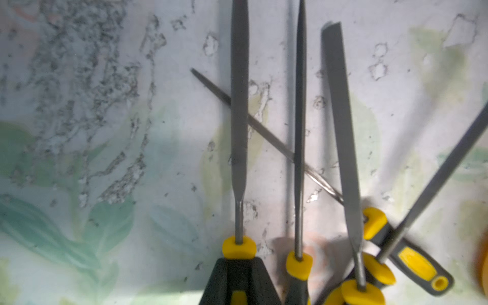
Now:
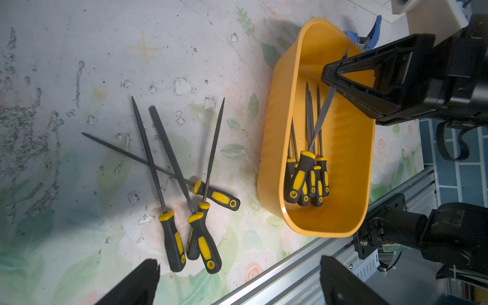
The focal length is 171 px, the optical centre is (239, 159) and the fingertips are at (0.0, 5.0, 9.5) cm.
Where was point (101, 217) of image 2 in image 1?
[195, 229]
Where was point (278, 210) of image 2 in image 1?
out of view
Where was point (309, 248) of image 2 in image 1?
out of view
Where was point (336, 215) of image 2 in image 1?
out of view
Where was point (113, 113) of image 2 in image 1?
[252, 32]
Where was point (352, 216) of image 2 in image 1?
out of view
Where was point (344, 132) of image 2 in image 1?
out of view
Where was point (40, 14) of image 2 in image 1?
out of view
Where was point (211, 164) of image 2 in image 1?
[432, 195]
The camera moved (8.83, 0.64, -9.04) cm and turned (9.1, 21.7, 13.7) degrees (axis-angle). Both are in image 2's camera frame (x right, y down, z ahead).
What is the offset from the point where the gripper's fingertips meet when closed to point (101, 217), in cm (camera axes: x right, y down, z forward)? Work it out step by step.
Same point in image 1: (195, 229)
Lens distortion: small
Without the rotation = (195, 229) rotated by (-9.1, -21.7, -13.7) degrees = (135, 301)
Shift in y = 301 − 217 = 84 px
Pixels from centre = 301 − 159 = 142 px
Depth = (focal length × move down − pixels from centre × move ahead) ÷ shift = (171 × 0.64 − 142 × (-9.04)) ÷ 84 = (109.44 − (-1283.68)) ÷ 84 = 1393.12 ÷ 84 = 16.6 cm
Right of the camera ≈ -13.5 cm
Down from the camera ≈ 5.1 cm
From the fingertips = (right, down, depth) − fingertips = (-13.5, 5.1, 16.6) − (0.0, 5.0, 9.5) = (-13.5, 0.1, 7.1) cm
Is that point where the fingertips would close? no
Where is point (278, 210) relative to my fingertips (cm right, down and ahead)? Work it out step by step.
Same point in image 1: out of view, so can't triangulate
Estimated depth ≈ 18.5 cm
Right of the camera ≈ 4.2 cm
Down from the camera ≈ 5.1 cm
From the fingertips = (right, down, depth) − fingertips = (4.2, 5.1, 18.5) − (0.0, 5.0, 9.5) = (4.2, 0.1, 9.0) cm
Is that point where the fingertips would close? no
